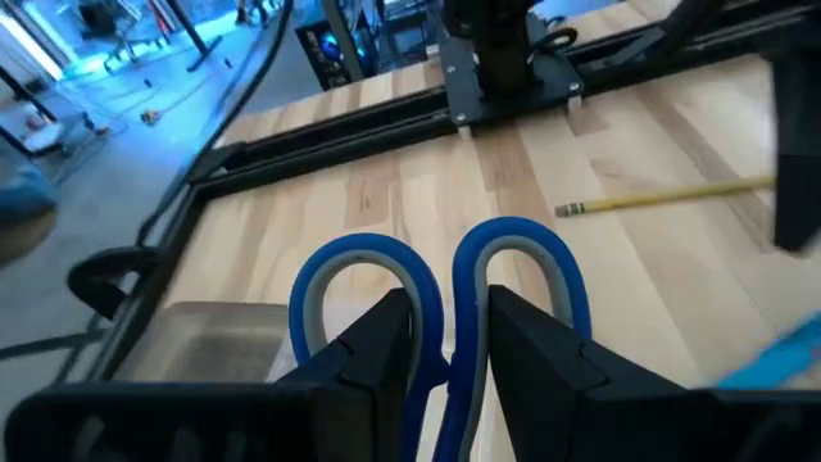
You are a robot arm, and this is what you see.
1. Compute the lateral displacement of the blue scissors at (436, 295) from the center of the fingertips. I need it in centimeters.
0.5 centimetres to the left.
2. Give the vertical distance between the gripper's pointing direction and the blue scissors at (436, 295) in the hand-mounted camera view. I need it in centimeters.
0.8 centimetres up.
